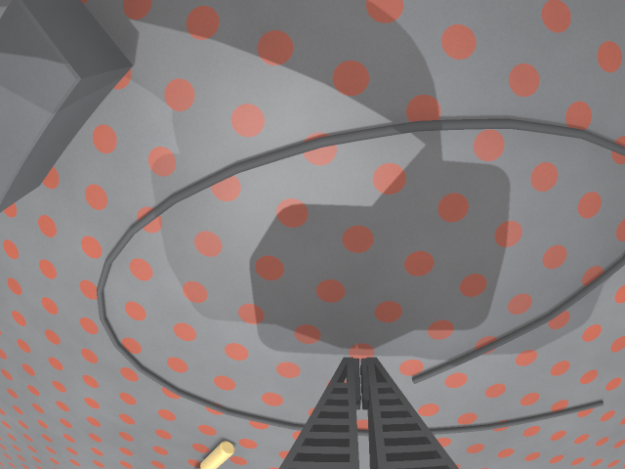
What's the distance between the block at column 29, row 97 and the point at column 588, row 366? Round it. Say it as you would aloud. twenty-four centimetres
If I drew a straight line from the point at column 88, row 363 to the point at column 310, row 163, how long would it be? Round it. Say it as you would aloud. sixteen centimetres
What depth would a depth sensor at the camera report for the point at column 310, row 163? Round it. Say it as you would aloud. twelve centimetres
Any idea how far the point at column 364, row 443 is from the point at column 246, row 321? Round it. Say it as you would aloud. ten centimetres
What's the distance to the point at column 617, row 223 from the camera position? Round it. Say it as you would aloud. twelve centimetres
From this vantage point, how far off is the block at column 29, row 97? Round it. Say it as you would aloud. nine centimetres
The point at column 364, row 443 is how far from the camera? Round it. Say it as you would aloud. nineteen centimetres
Which of the point at column 88, row 363 and the point at column 246, row 321 is at the greater distance from the camera? the point at column 88, row 363
